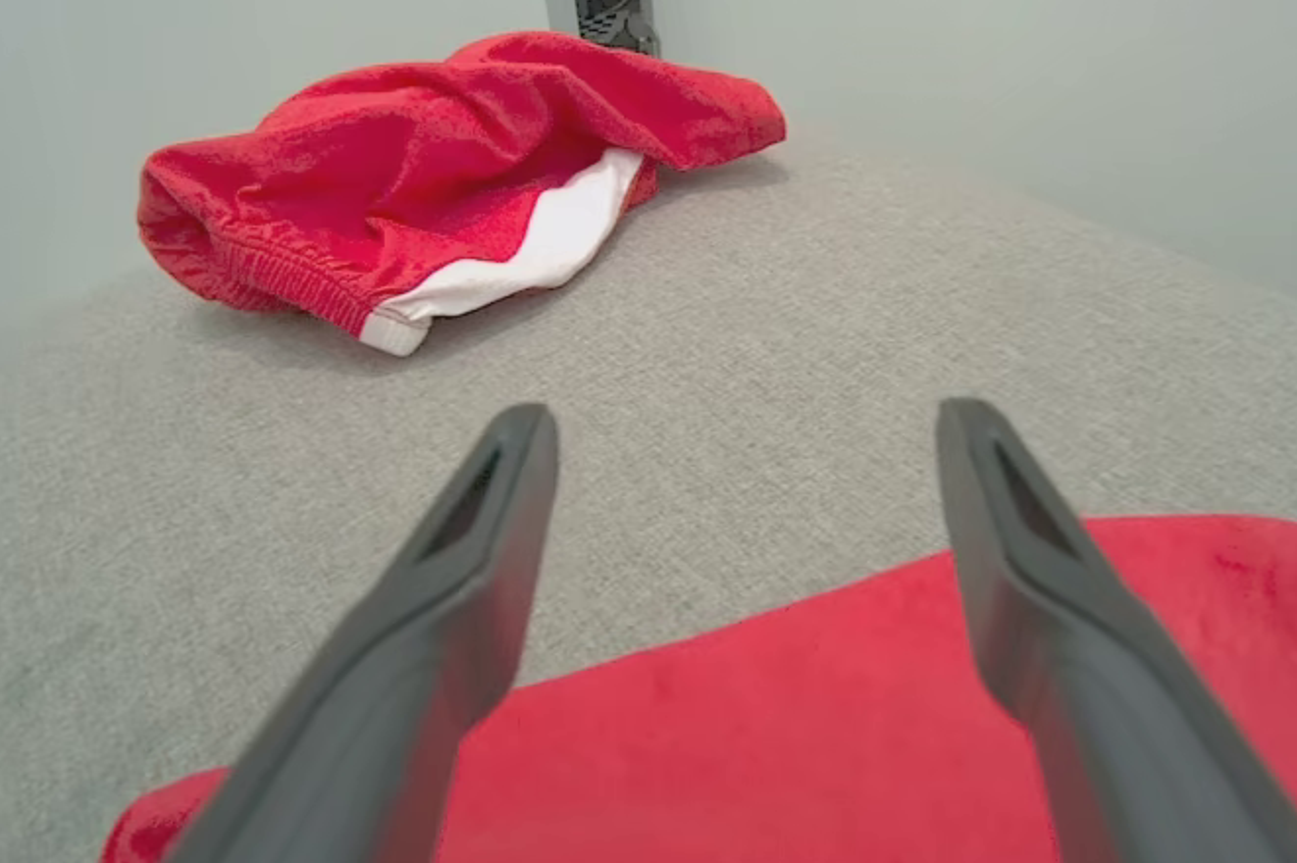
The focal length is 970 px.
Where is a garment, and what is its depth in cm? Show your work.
Location: (418, 197)
Opposite edges: (192, 290), (709, 71)
Apparent size = sqrt((709 - 192)^2 + (290 - 71)^2) = 561 px
Actual size: about 23.6 cm
Depth = focal length * actual size / apparent size = 970 * 23.6 / 561 = 40.8 cm
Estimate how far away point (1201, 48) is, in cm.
63.9
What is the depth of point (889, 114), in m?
0.888
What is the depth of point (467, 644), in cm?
8.3
